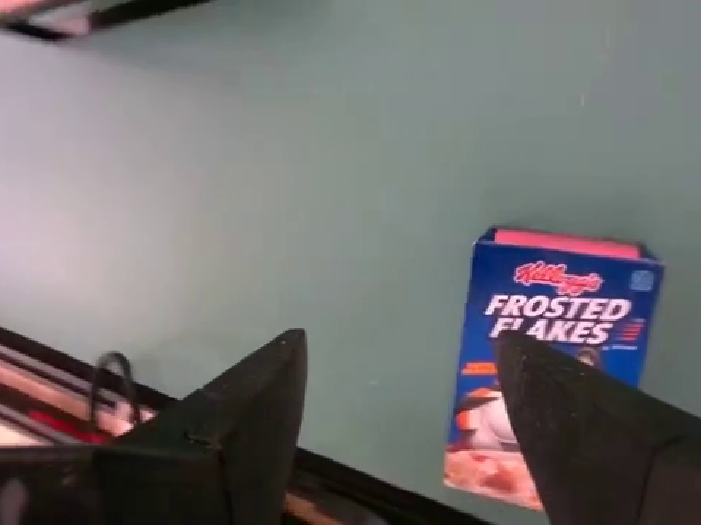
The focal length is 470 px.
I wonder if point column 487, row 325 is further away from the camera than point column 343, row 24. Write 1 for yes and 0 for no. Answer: 0
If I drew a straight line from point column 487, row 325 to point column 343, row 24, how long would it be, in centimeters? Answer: about 16.0 cm
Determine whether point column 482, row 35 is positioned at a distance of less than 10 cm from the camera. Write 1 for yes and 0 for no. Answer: 0
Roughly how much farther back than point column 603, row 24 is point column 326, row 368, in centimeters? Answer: about 9.1 cm
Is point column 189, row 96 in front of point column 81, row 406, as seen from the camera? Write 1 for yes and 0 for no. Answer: 1
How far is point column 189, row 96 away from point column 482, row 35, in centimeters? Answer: about 16.4 cm
